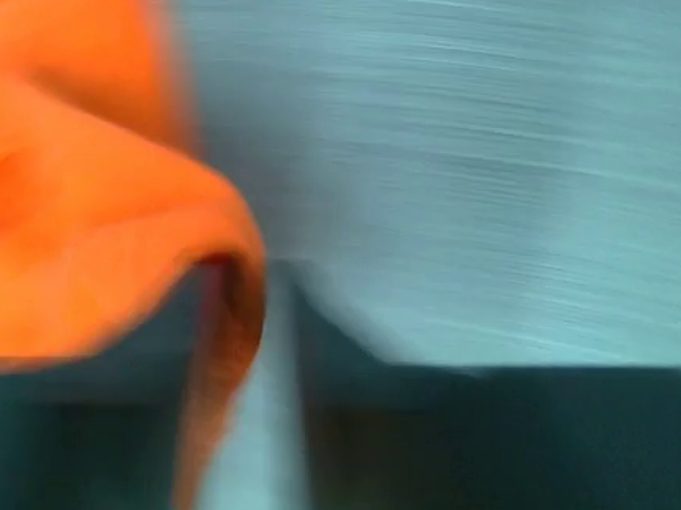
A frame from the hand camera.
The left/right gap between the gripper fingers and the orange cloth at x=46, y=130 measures 3.8 in left.
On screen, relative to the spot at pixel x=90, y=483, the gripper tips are higher.
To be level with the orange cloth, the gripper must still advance 5.3 in.
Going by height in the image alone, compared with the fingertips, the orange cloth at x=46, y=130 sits higher.
